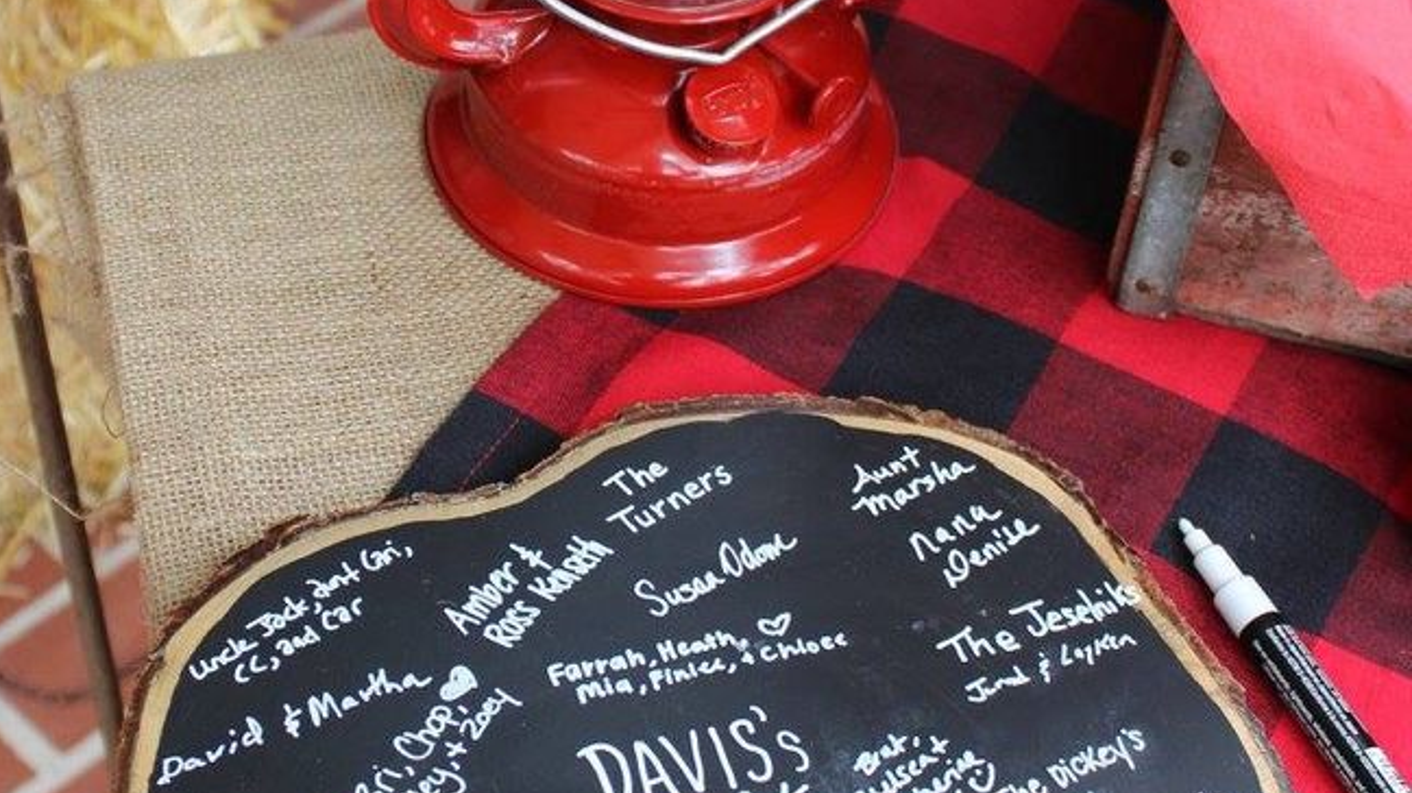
What is the distance between the camera and the metal easel leg located at x=20, y=279? I need it in millimetres. Just the number. Answer: 1056
Can you tell how far the lantern metal base is from the camera? I need it in millimetres. Just the number. Answer: 927
Figure out the length of the lantern metal base. I need it in millimetres. Just the number. Answer: 126
